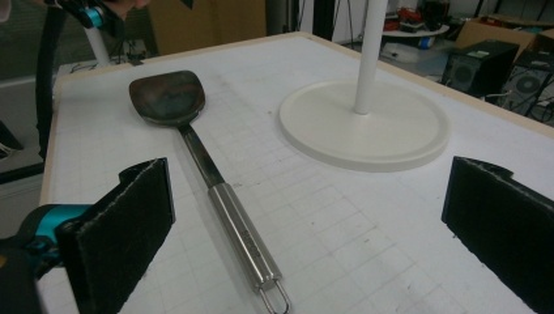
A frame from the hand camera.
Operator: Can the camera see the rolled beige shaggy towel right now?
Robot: no
